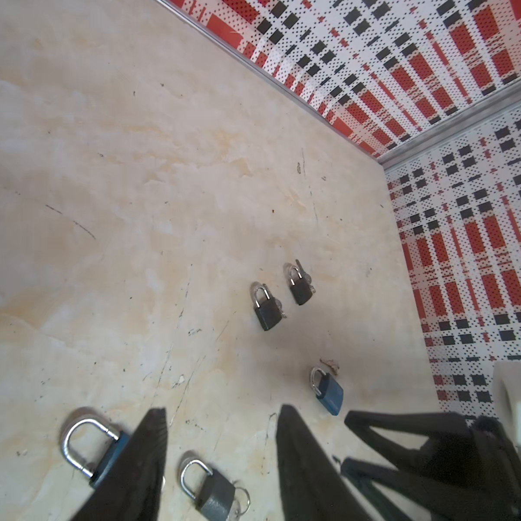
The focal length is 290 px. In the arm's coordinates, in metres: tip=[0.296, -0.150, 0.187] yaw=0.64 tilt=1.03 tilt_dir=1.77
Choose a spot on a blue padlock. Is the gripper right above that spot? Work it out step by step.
Blue padlock: at (329, 391)
Going straight down, the gripper lands at: (83, 412)
Gap right in the picture ≈ 0.299 m
Gap up in the picture ≈ 0.016 m
Picture right, in the arm's axes = (cos(yaw), sin(yaw)) = (cos(0.64), sin(0.64)) = (0.802, 0.597)
Picture up, in the arm's axes = (-sin(yaw), cos(yaw)) = (-0.597, 0.802)
Move = gap right × picture right + gap up × picture up = 0.299 × (0.802, 0.597) + 0.016 × (-0.597, 0.802) = (0.230, 0.191) m
Target = tip + move = (0.296, -0.150) + (0.230, 0.191) = (0.526, 0.041) m
Distance to move = √(0.230² + 0.191²) = 0.299 m
Lined up (within 0.02 m)? 0.299 ≥ 0.02, so no
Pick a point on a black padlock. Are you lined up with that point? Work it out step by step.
Black padlock: at (268, 310)
Going straight down, the gripper lands at: (83, 412)
Gap right in the picture ≈ 0.195 m
Gap up in the picture ≈ 0.101 m
Picture right, in the arm's axes = (cos(yaw), sin(yaw)) = (cos(0.64), sin(0.64)) = (0.802, 0.597)
Picture up, in the arm's axes = (-sin(yaw), cos(yaw)) = (-0.597, 0.802)
Move = gap right × picture right + gap up × picture up = 0.195 × (0.802, 0.597) + 0.101 × (-0.597, 0.802) = (0.096, 0.197) m
Target = tip + move = (0.296, -0.150) + (0.096, 0.197) = (0.392, 0.047) m
Distance to move = √(0.096² + 0.197²) = 0.219 m
Lined up (within 0.02 m)? 0.219 ≥ 0.02, so no
